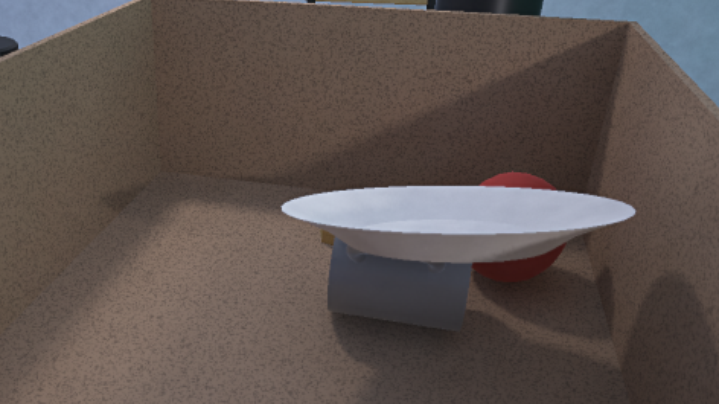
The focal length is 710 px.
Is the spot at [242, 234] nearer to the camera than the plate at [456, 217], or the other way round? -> plate at [456, 217]
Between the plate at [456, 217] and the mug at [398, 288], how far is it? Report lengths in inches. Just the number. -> 2.3
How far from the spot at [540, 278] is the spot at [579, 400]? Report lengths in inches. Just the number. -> 5.5
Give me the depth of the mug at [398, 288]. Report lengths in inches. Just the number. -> 17.8
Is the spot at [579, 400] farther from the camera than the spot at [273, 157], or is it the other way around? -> spot at [273, 157]
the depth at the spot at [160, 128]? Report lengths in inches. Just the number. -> 26.5
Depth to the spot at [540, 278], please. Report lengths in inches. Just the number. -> 22.1
